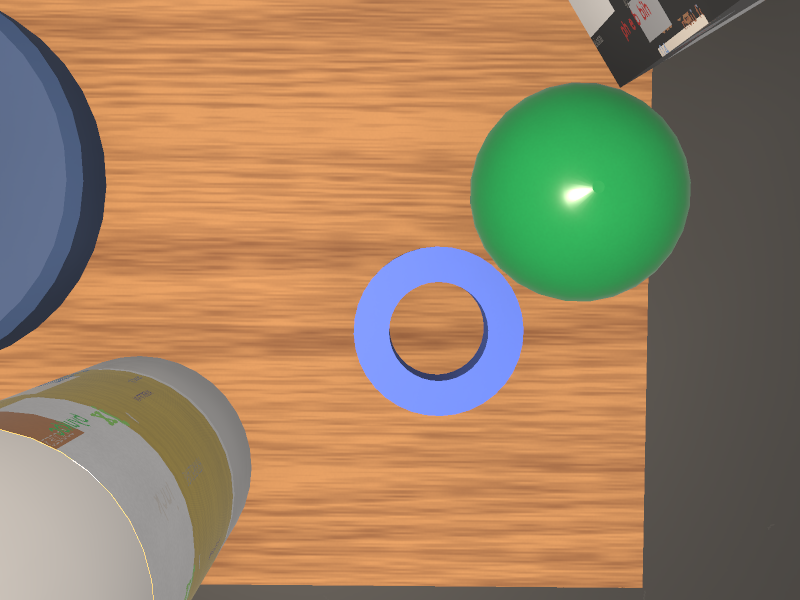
Need depth of the ball seen at (580,192) from the camera. I need it in centimetres. A rough figure will do.
31

point (21,68) or point (108,550) nearer to camera
point (108,550)

What distance separates point (379,326) from the camera (centimetres)? A rough figure will do.
35

Tell me the distance between the camera and point (10,212). I need it in centimetres. A rough figure will do.
34

Point (53,205) and point (64,417): which of them is farther from the lens?
point (53,205)

please estimate depth for point (223,476)
I need it in centimetres. A rough figure will do.
32

What distance separates point (21,68) from the ball seen at (580,192) (centimetres)? A rough figure will do.
17

